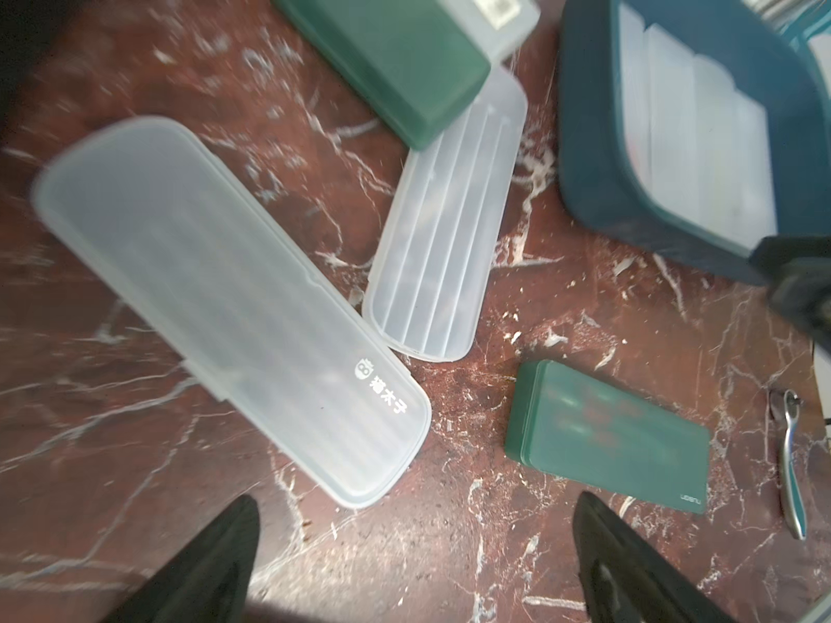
[request] How much does the wrist need to advance for the fingertips to be even with the green case at <587, 433> (millimetres)?
[reply] 125
[request] At what distance from the camera does the labelled frosted case at <147, 206> appear (millimetres)?
[reply] 169
[request] Need the left-right offset of the labelled frosted case at <147, 206> wrt the fingertips. Answer in millimetres.
[reply] left 129
[request] Do I correct left or right to get aligned with the green case at <587, 433>?
[reply] right
[request] In the gripper's own coordinates, how far up or down is the labelled frosted case at <147, 206> from its approach axis (millimetres)?
[reply] up 53
